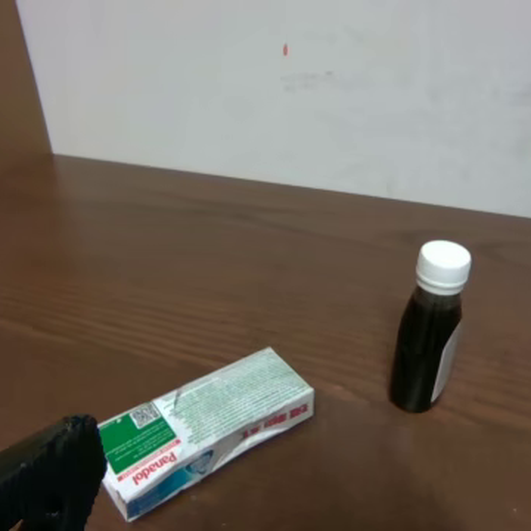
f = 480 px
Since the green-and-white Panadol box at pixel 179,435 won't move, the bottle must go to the left in the image to meet it.
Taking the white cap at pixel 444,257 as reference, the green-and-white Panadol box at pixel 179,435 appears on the left side in the photo.
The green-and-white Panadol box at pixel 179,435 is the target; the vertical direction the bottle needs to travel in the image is down.
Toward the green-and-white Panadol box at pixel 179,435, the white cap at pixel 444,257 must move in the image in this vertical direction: down.
